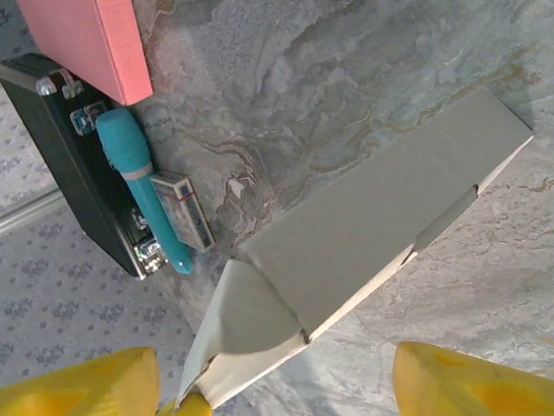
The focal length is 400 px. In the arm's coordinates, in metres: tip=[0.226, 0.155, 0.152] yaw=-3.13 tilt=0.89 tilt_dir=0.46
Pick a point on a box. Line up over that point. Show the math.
Box: pixel (372, 215)
Going straight down, the gripper lands at: (299, 343)
Offset right in the image ≈ -0.009 m (measured parallel to the ground, though from here the point appears right of the landing spot)
Offset up in the image ≈ 0.012 m
Image right, in the arm's axes = (cos(yaw), sin(yaw)) = (cos(-3.13), sin(-3.13)) = (-1.000, -0.012)
Image up, in the arm's axes = (-sin(yaw), cos(yaw)) = (0.012, -1.000)
Move = offset right × image right + offset up × image up = -0.009 × (-1.000, -0.012) + 0.012 × (0.012, -1.000) = (0.009, -0.012) m
New position = tip + move = (0.226, 0.155) + (0.009, -0.012) = (0.235, 0.143) m
Length of the move = √(0.009² + (-0.012)²) = 0.015 m
Lined up before the move (within 0.02 m)? 0.015 < 0.02, so yes
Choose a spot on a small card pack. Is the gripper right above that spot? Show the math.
Small card pack: pixel (184, 215)
Going straight down, the gripper lands at: (299, 343)
Offset right in the image ≈ -0.260 m
Offset up in the image ≈ -0.211 m (measured parallel to the ground, though from here the point appears above the landing spot)
Image right, in the arm's axes = (cos(yaw), sin(yaw)) = (cos(-3.13), sin(-3.13)) = (-1.000, -0.012)
Image up, in the arm's axes = (-sin(yaw), cos(yaw)) = (0.012, -1.000)
Move = offset right × image right + offset up × image up = -0.260 × (-1.000, -0.012) + (-0.211) × (0.012, -1.000) = (0.257, 0.214) m
New position = tip + move = (0.226, 0.155) + (0.257, 0.214) = (0.483, 0.369) m
Length of the move = √(0.257² + 0.214²) = 0.334 m
Lined up (within 0.02 m)? 0.334 ≥ 0.02, so no
